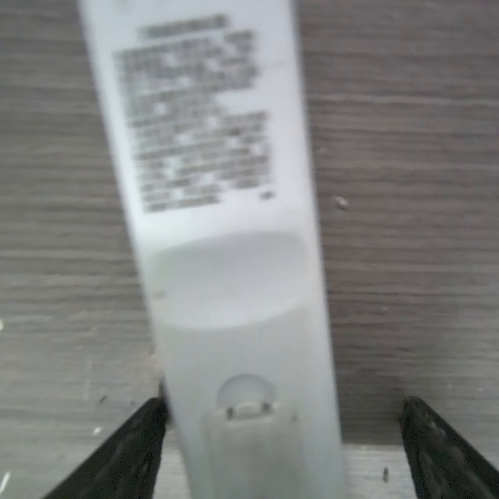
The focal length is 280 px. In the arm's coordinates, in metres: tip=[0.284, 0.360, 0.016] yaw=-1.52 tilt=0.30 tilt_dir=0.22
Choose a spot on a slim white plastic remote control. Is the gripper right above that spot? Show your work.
Slim white plastic remote control: at (197, 71)
Where the gripper would land: (283, 412)
Offset right in the picture ≈ -0.019 m
Offset up in the picture ≈ 0.092 m
Picture right, in the arm's axes = (cos(yaw), sin(yaw)) = (cos(-1.52), sin(-1.52)) = (0.051, -0.999)
Picture up, in the arm's axes = (-sin(yaw), cos(yaw)) = (0.999, 0.051)
Move = offset right * picture right + offset up * picture up = -0.019 * (0.051, -0.999) + 0.092 * (0.999, 0.051) = (0.091, 0.024) m
Goal = tip + move = (0.284, 0.360) + (0.091, 0.024) = (0.375, 0.384) m
Distance to move = sqrt(0.091^2 + 0.024^2) = 0.094 m
Lined up (within 0.02 m)? 0.094 >= 0.02, so no
